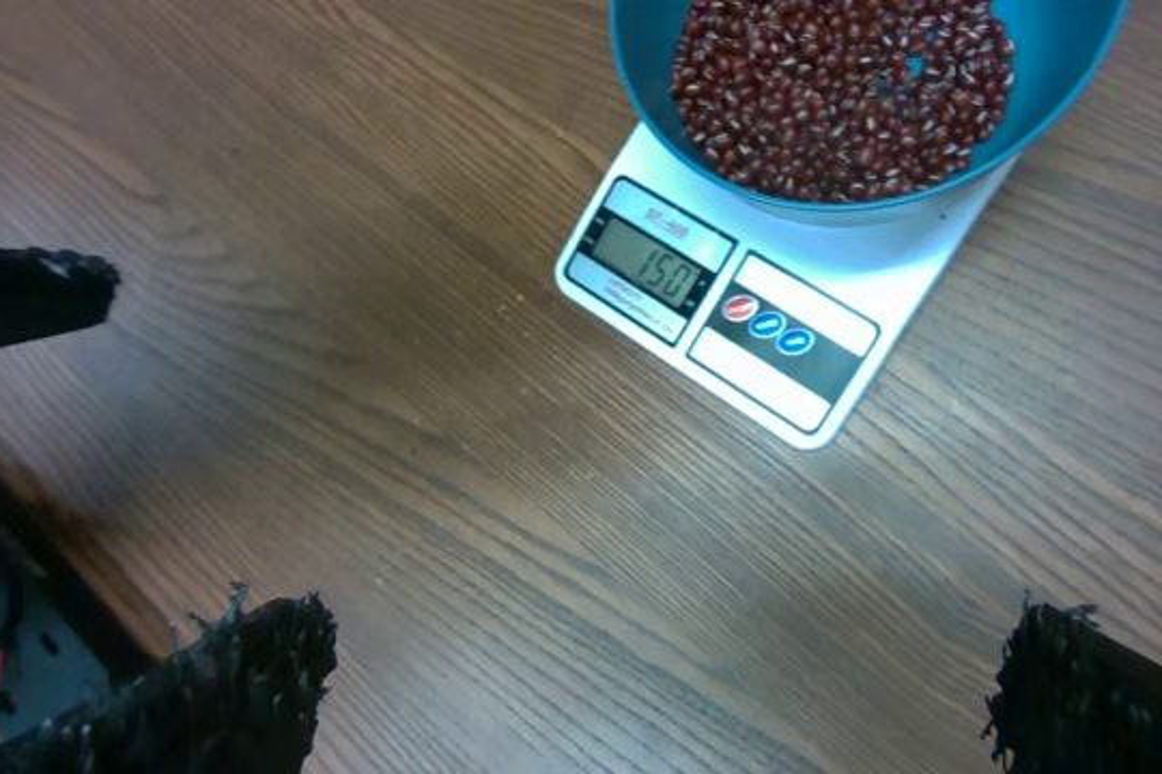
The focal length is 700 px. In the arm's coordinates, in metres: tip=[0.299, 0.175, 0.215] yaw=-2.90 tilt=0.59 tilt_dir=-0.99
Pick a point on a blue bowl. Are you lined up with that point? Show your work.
Blue bowl: pixel (1064, 31)
Going straight down, the gripper lands at: (784, 524)
Offset right in the picture ≈ 0.103 m
Offset up in the picture ≈ 0.177 m
Picture right, in the arm's axes = (cos(yaw), sin(yaw)) = (cos(-2.90), sin(-2.90)) = (-0.971, -0.239)
Picture up, in the arm's axes = (-sin(yaw), cos(yaw)) = (0.239, -0.971)
Move = offset right * picture right + offset up * picture up = 0.103 * (-0.971, -0.239) + 0.177 * (0.239, -0.971) = (-0.058, -0.196) m
New position = tip + move = (0.299, 0.175) + (-0.058, -0.196) = (0.241, -0.021) m
Length of the move = sqrt((-0.058)^2 + (-0.196)^2) = 0.204 m
Lined up (within 0.02 m)? 0.204 >= 0.02, so no
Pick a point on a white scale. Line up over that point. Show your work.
White scale: pixel (773, 302)
Going straight down, the gripper lands at: (784, 524)
Offset right in the picture ≈ -0.003 m
Offset up in the picture ≈ 0.097 m
Picture right, in the arm's axes = (cos(yaw), sin(yaw)) = (cos(-2.90), sin(-2.90)) = (-0.971, -0.239)
Picture up, in the arm's axes = (-sin(yaw), cos(yaw)) = (0.239, -0.971)
Move = offset right * picture right + offset up * picture up = -0.003 * (-0.971, -0.239) + 0.097 * (0.239, -0.971) = (0.026, -0.093) m
New position = tip + move = (0.299, 0.175) + (0.026, -0.093) = (0.325, 0.082) m
Length of the move = sqrt(0.026^2 + (-0.093)^2) = 0.097 m
Lined up before the move (within 0.02 m)? 0.097 >= 0.02, so no
